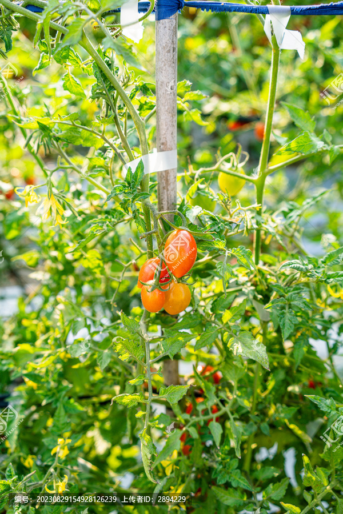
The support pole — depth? approx. 489 mm
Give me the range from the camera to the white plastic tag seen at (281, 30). approx. 460 mm
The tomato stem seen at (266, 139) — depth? approx. 509 mm
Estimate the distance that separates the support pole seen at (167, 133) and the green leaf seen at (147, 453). approx. 279 mm
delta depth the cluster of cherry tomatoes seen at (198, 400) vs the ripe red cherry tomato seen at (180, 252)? approx. 172 mm
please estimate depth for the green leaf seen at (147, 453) approx. 418 mm
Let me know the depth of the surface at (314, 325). approx. 534 mm
